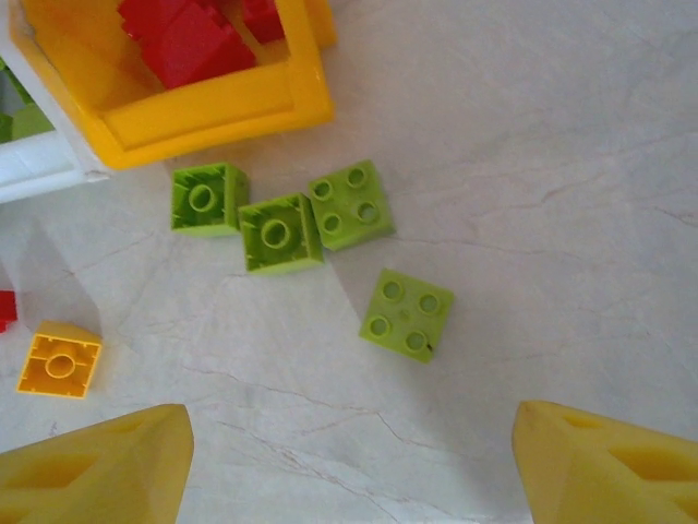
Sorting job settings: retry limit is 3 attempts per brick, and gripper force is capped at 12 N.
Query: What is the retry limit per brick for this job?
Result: The retry limit is 3 attempts per brick.
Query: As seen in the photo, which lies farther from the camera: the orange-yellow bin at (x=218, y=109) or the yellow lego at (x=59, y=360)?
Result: yellow lego
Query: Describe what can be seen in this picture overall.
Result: Several toy building bricks lie loose near two bins, one of which holds more bricks of a matching kind. The other bin is only partly in view at the left, and two gripper fingers reach in from the bottom corners.
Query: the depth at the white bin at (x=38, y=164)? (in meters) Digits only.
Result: 0.220
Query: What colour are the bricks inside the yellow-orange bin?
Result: Red
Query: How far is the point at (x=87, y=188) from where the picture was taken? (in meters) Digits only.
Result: 0.258
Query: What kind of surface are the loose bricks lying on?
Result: A pale, marble-patterned surface with thin veins
